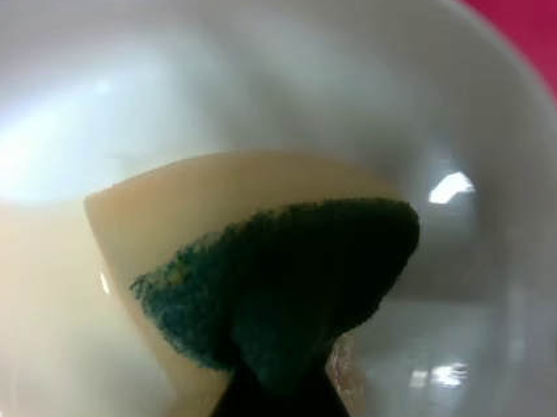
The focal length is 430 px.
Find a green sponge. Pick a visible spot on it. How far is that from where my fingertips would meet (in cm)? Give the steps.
Where the fingertips would meet: at (278, 378), depth ≈ 9.5 cm
Green sponge: at (253, 299), depth ≈ 8.2 cm
Ahead = object depth − fingertip depth = 8.2 − 9.5 = -1.3 cm
Right of the fingertips ≈ -0.5 cm
Down from the fingertips ≈ -2.0 cm
Total distance = √(ahead² + right² + down²) = √((-1.3)² + (-0.5)² + (-2.0)²) = 2.4 cm
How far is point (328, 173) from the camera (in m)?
0.093
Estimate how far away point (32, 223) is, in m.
0.081
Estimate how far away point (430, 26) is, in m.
0.090
